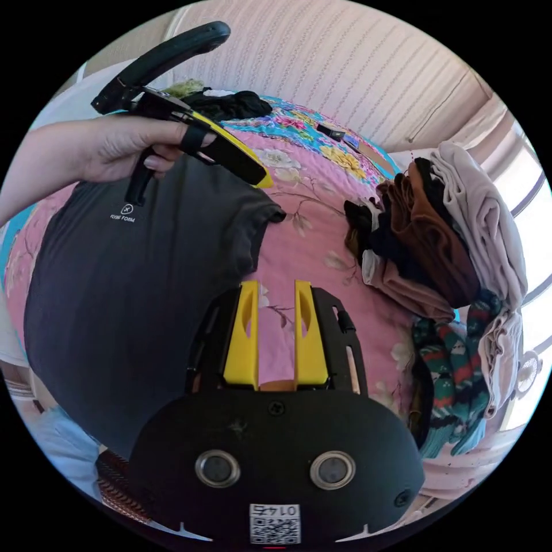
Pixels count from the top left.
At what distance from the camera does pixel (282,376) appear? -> Around 7.4 inches
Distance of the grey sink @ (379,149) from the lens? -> Not in frame
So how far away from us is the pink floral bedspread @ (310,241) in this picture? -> Around 11.3 inches
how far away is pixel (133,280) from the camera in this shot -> Around 6.7 inches
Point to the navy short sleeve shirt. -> (131,271)
